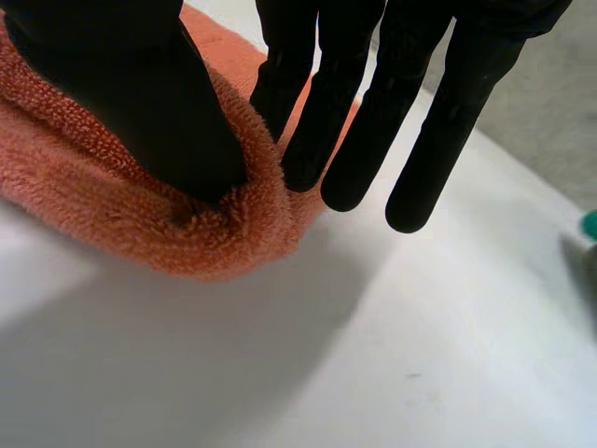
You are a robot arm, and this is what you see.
From the lens, the spot at pixel (145, 41) is about 63 mm away.
The scene depth at the spot at pixel (391, 334) is 158 mm.
In camera coordinates, the spot at pixel (214, 385) has a depth of 107 mm.
Seen from the camera, the spot at pixel (401, 106) lies at a depth of 127 mm.
From where the picture was taken, the spot at pixel (568, 274) is about 313 mm away.
The spot at pixel (576, 45) has a depth from the camera of 520 mm.
Looking through the camera, the spot at pixel (403, 217) is about 123 mm away.
